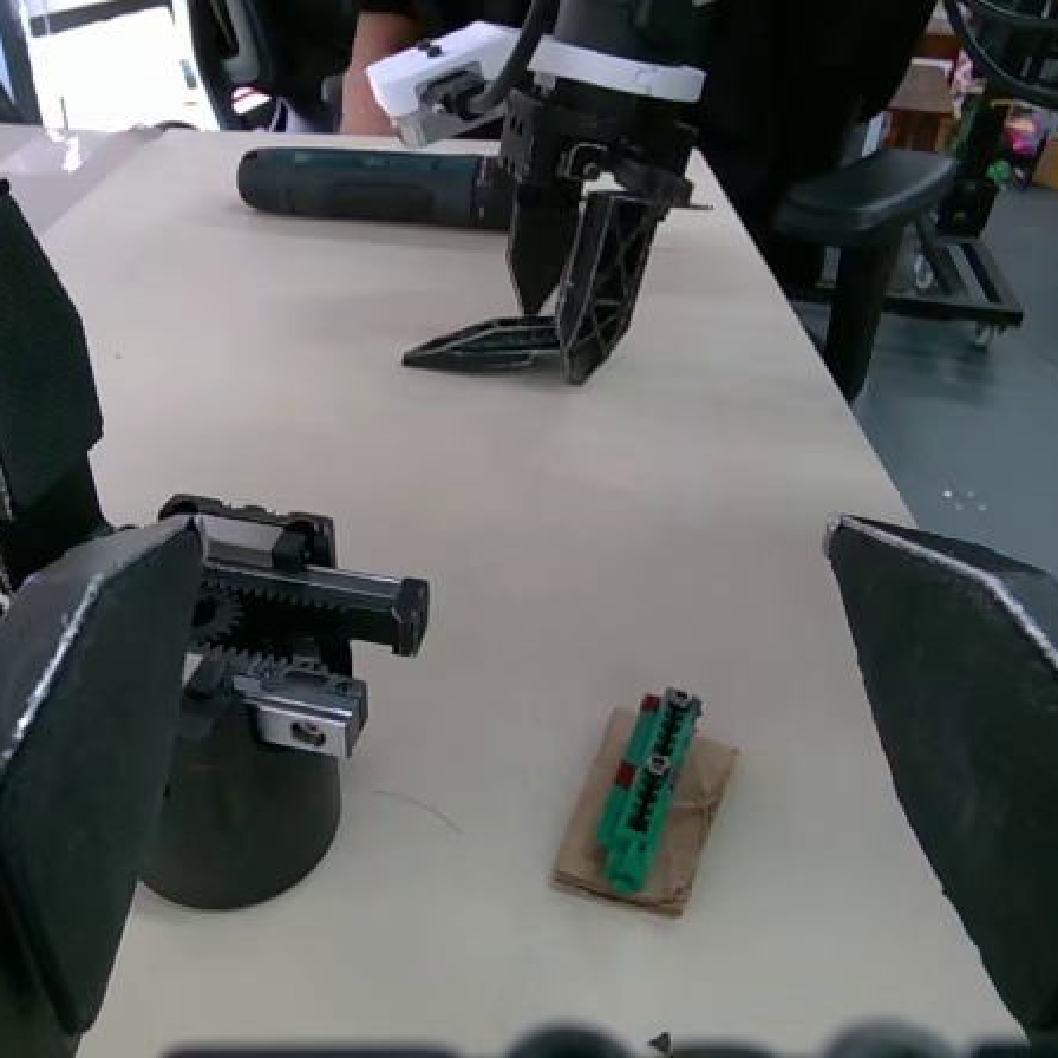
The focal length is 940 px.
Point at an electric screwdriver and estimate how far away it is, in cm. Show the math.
Location: (379, 185)
Endpoints: (372, 220), (376, 152)
Apparent span = √((376 - 372)² + (220 - 152)²) = 68 px
True span ≈ 3.7 cm
Distance = focal length · true span / apparent span = 940 · 3.7 / 68 = 51.1 cm
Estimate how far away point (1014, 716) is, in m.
0.071
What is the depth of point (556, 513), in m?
0.313
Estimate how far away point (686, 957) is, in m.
0.189
